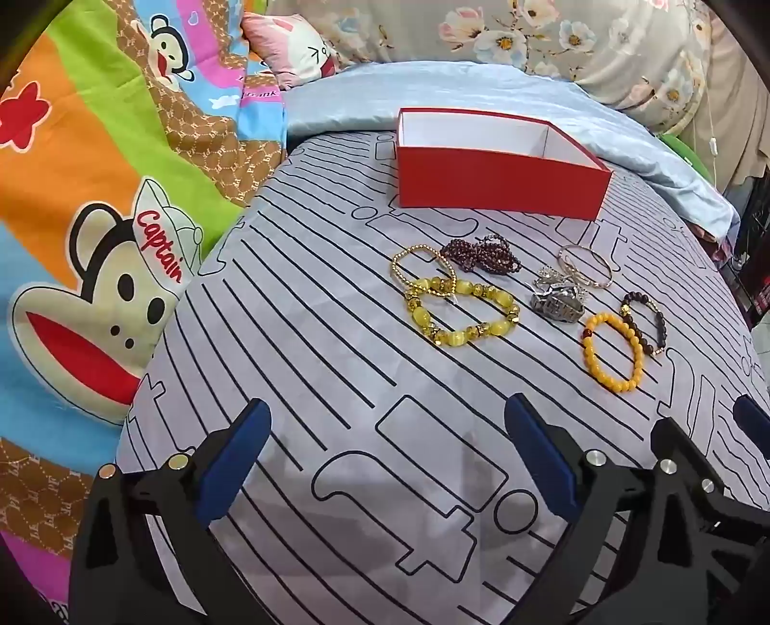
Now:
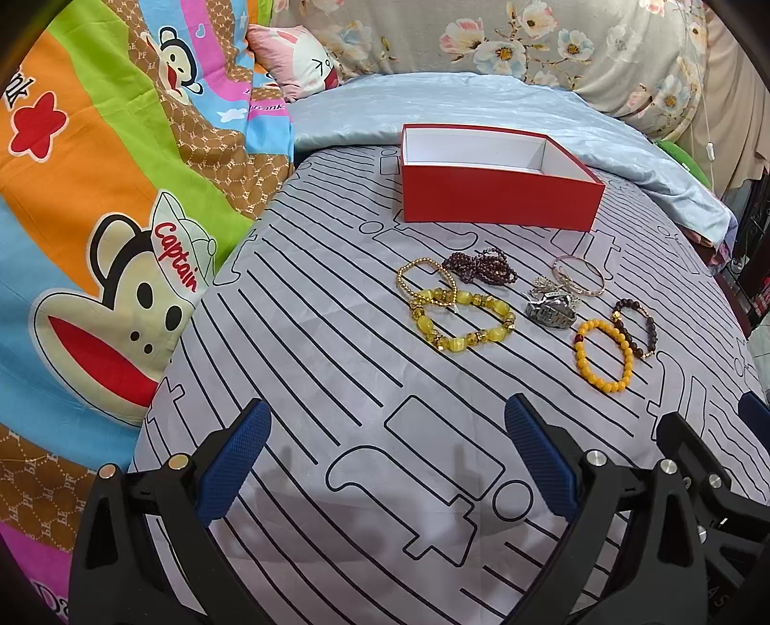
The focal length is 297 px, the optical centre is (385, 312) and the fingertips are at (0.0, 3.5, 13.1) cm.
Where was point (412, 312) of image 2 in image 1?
[407, 303]
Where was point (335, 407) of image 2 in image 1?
[322, 408]
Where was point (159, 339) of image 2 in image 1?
[141, 333]
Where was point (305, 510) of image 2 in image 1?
[290, 520]
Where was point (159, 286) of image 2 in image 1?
[141, 277]
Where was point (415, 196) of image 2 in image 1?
[411, 179]
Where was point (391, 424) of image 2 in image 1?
[383, 427]
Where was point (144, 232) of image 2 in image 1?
[125, 221]
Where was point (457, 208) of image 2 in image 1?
[456, 193]
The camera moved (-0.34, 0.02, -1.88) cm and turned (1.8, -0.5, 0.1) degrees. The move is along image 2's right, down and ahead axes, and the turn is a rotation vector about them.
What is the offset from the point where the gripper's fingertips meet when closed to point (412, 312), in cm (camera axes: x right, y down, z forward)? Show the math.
In image 1: (407, 303)
Lens distortion: small
With the camera's turn undone = (407, 303) rotated by (-1.8, 0.5, -0.1) degrees = (410, 312)
Shift in x = 410 - 412 = -2 px, too small to triangulate
Depth: about 23.0 cm
Right of the camera = (x - centre x) * depth / focal length = (412 - 385) * 23.0 / 297 = 2.1 cm
Down from the camera = (y - centre y) * depth / focal length = (312 - 312) * 23.0 / 297 = 0.0 cm
Offset = (right, down, depth) - fingertips = (2.1, 0.0, 23.0) - (0.0, 3.5, 13.1) = (2.1, -3.5, 9.9) cm
If I closed now, would that point be between the fingertips? no
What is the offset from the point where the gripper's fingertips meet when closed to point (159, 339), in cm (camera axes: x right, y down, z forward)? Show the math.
In image 1: (141, 333)
Lens distortion: too large to triangulate
Depth: about 21.0 cm
Right of the camera: about -20.4 cm
Down from the camera: about 2.4 cm
Offset = (right, down, depth) - fingertips = (-20.4, 2.4, 21.0) - (0.0, 3.5, 13.1) = (-20.4, -1.1, 7.9) cm
If I closed now, would that point be between the fingertips? no
